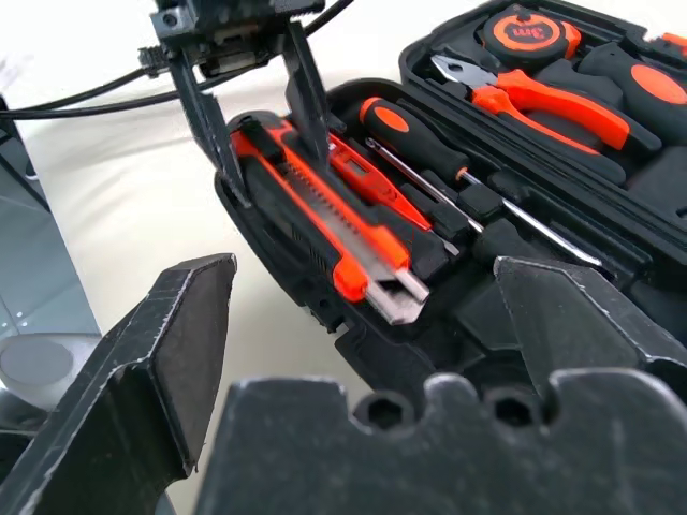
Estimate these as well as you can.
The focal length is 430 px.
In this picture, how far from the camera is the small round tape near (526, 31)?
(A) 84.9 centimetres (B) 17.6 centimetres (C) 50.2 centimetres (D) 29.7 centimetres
(D) 29.7 centimetres
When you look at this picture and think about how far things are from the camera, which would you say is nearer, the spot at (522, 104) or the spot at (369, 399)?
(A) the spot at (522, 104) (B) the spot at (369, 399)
(B) the spot at (369, 399)
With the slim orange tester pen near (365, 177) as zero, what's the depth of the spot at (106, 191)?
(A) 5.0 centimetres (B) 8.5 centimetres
(A) 5.0 centimetres
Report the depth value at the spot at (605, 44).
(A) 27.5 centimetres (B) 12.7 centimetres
(A) 27.5 centimetres
